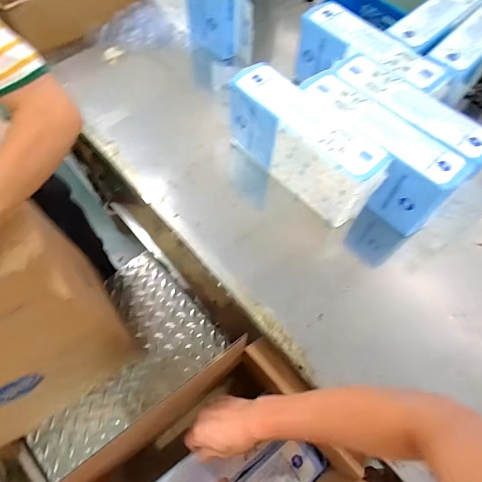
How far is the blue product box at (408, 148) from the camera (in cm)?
67.3
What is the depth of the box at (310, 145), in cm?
68.8
